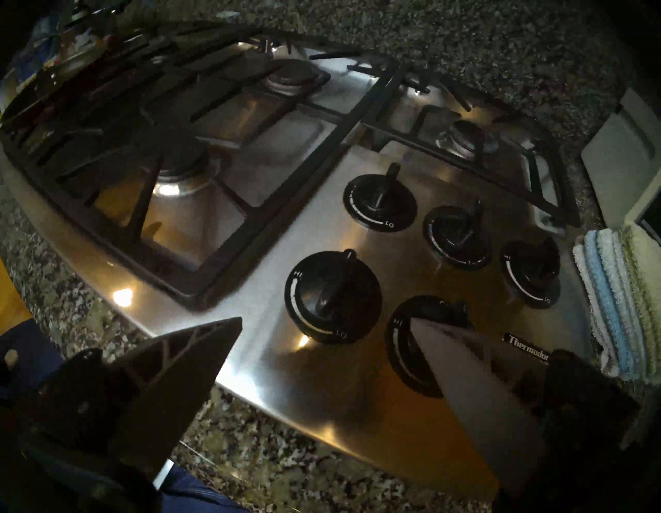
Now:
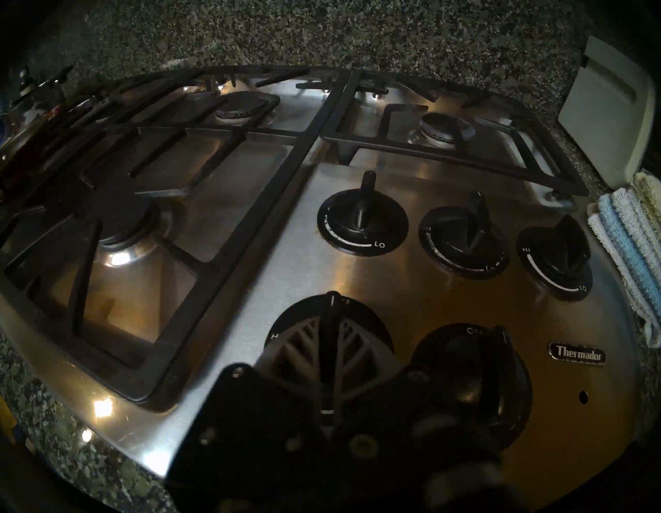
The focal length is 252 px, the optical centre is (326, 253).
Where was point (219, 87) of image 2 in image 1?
[273, 49]
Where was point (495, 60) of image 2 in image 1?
[535, 85]
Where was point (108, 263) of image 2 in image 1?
[155, 191]
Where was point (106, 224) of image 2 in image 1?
[165, 158]
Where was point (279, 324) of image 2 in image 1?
[301, 266]
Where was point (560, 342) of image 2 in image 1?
[514, 334]
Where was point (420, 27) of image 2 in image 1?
[473, 37]
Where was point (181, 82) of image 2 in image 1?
[239, 37]
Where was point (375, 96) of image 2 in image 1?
[417, 92]
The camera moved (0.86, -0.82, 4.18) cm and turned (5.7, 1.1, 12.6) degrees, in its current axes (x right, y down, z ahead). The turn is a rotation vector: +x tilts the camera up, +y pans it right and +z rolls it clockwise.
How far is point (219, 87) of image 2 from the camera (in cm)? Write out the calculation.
Match in image 1: (273, 49)
Lens distortion: too large to triangulate
Estimated depth ≈ 40.4 cm
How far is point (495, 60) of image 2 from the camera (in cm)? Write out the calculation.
Match in image 1: (535, 85)
Lens distortion: too large to triangulate
Estimated depth ≈ 34.3 cm
